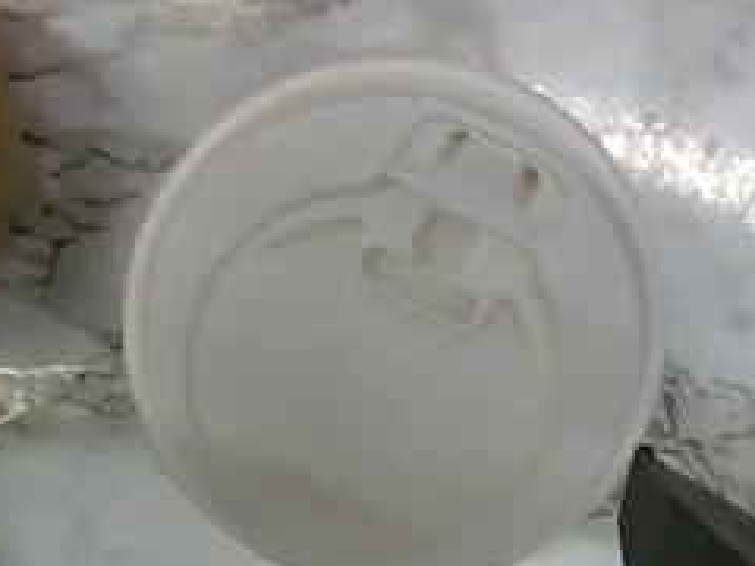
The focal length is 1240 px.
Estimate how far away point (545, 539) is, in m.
0.20
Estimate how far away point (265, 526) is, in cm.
20.4
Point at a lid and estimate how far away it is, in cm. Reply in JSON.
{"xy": [391, 325], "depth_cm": 19.3}
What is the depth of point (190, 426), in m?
0.20
